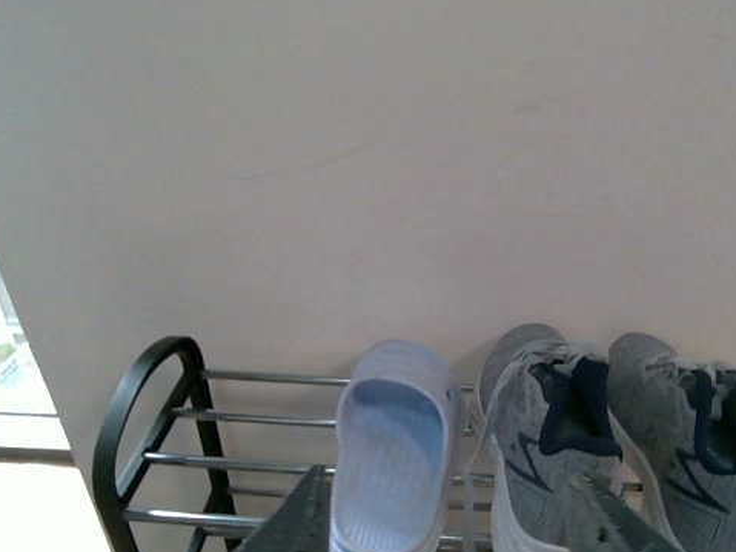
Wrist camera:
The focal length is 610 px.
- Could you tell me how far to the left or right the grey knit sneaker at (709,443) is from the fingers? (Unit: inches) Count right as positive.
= +6.8
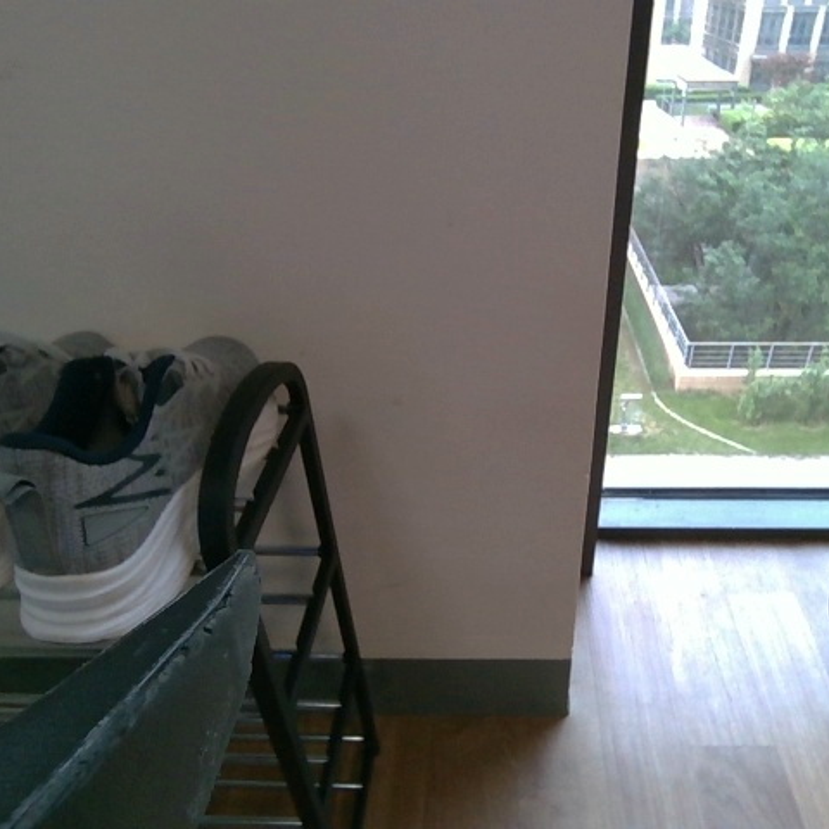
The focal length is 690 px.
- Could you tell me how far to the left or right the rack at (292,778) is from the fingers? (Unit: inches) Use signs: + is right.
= -5.6
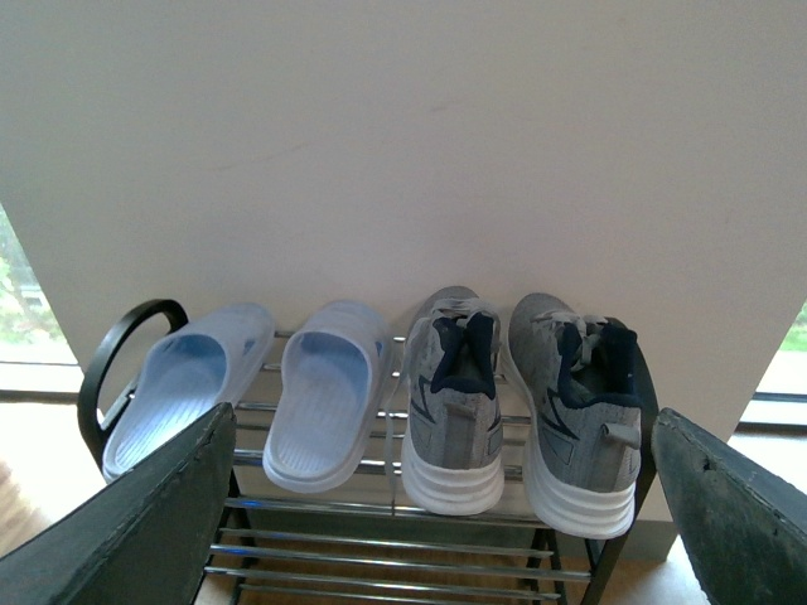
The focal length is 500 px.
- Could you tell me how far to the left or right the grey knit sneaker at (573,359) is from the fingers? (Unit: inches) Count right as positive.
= +4.8
